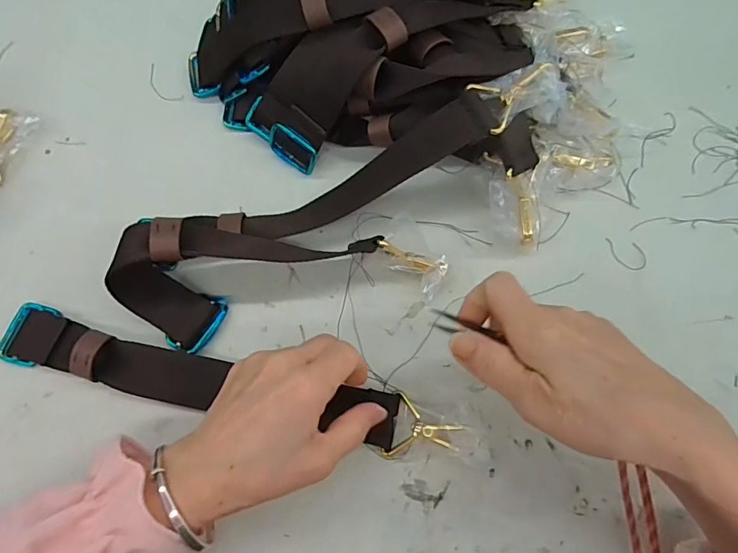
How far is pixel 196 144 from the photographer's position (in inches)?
16.01

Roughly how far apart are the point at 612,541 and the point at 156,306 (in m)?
0.335

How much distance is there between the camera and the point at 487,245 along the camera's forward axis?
36.2 cm

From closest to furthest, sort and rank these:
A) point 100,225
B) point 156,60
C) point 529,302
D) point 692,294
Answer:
point 529,302
point 692,294
point 100,225
point 156,60

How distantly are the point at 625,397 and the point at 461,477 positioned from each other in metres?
0.140

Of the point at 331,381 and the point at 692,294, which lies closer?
the point at 331,381

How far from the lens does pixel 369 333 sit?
342 millimetres

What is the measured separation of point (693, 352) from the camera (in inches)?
13.13

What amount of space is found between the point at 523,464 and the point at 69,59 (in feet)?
1.660

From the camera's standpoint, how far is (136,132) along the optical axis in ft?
1.341

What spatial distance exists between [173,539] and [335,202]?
23.6 cm

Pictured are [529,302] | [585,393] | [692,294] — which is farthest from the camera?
[692,294]

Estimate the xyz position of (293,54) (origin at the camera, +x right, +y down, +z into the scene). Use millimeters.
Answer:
(-59, -174, 364)

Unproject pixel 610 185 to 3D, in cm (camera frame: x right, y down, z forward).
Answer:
(19.9, -7.5, 38.2)

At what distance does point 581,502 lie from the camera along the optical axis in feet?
0.978

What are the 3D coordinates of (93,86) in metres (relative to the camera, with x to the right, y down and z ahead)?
(-0.246, -0.170, 0.415)

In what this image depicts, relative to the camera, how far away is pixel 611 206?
0.376 m

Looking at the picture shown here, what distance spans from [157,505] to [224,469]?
0.109ft

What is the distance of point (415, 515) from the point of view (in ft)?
0.970

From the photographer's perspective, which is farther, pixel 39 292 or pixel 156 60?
pixel 156 60

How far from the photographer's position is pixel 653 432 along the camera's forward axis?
0.196m

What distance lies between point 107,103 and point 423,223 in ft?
0.987

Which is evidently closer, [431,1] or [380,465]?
[380,465]
